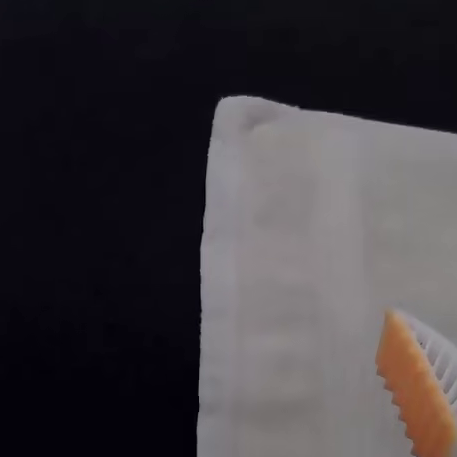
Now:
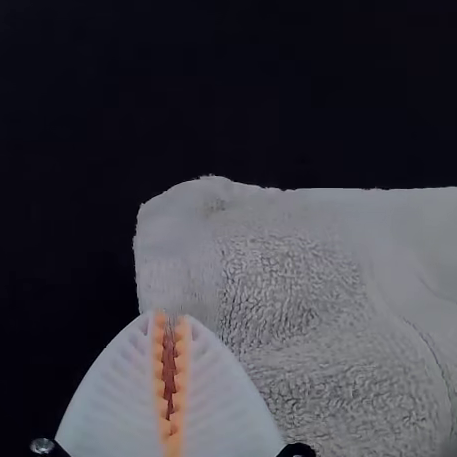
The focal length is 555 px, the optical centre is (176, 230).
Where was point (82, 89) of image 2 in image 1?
[200, 121]
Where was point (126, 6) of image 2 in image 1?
[245, 67]
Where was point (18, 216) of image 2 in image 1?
[134, 195]
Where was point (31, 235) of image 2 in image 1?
[140, 210]
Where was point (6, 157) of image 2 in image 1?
[135, 153]
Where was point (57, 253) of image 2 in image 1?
[156, 226]
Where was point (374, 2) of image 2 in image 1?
[431, 107]
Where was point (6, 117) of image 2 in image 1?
[140, 125]
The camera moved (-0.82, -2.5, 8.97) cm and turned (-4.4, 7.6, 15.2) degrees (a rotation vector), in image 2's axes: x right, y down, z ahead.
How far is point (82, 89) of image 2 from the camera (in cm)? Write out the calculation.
Match in image 1: (200, 121)
Lens distortion: too large to triangulate
Depth by eye ≈ 24.1 cm
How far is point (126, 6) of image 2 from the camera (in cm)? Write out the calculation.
Match in image 1: (245, 67)
Lens distortion: too large to triangulate
Depth by eye ≈ 26.6 cm
